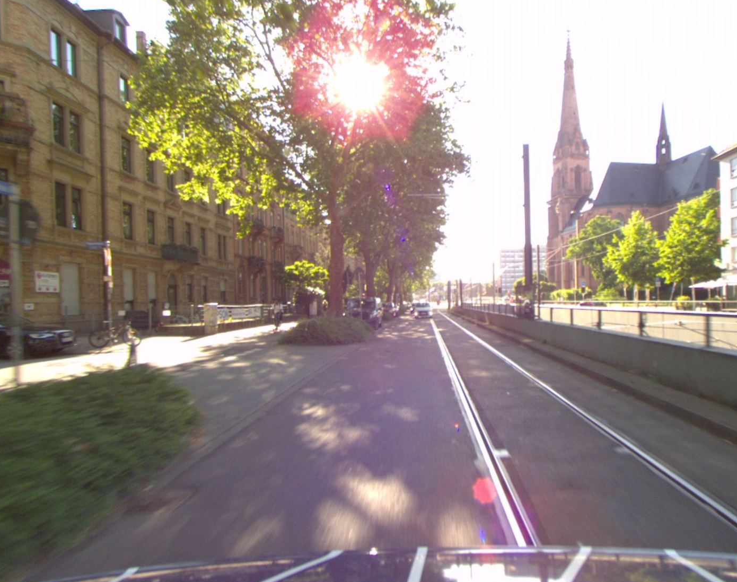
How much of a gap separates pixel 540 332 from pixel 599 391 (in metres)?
6.76

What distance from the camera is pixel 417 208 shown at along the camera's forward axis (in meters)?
36.8

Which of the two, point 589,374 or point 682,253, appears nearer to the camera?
point 589,374

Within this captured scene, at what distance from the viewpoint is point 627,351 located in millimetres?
8080

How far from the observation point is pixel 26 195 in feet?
71.1

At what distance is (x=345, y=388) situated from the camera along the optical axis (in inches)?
372

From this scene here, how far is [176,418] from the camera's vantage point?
608 cm

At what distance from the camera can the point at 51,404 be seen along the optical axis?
20.5 ft

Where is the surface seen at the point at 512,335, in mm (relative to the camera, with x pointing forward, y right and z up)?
(18843, 5918, -1790)

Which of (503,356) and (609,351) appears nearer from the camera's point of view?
(609,351)

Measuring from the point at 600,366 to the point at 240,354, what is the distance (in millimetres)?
10316

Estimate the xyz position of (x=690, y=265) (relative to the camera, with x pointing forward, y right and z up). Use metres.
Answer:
(35.56, 25.62, 1.98)

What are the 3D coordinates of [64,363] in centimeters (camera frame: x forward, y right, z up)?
(1483, -851, -209)

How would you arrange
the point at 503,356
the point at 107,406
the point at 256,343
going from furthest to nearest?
the point at 256,343, the point at 503,356, the point at 107,406

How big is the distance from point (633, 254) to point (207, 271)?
3875cm

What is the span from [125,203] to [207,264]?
9.59 meters

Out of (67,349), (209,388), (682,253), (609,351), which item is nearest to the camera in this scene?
(609,351)

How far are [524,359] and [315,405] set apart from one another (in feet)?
22.3

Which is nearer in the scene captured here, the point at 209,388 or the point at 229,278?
the point at 209,388

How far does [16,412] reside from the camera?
6105 mm

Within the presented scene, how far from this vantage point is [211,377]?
11.1 meters

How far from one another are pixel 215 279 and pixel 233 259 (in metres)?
4.56

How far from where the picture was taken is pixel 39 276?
22051 millimetres
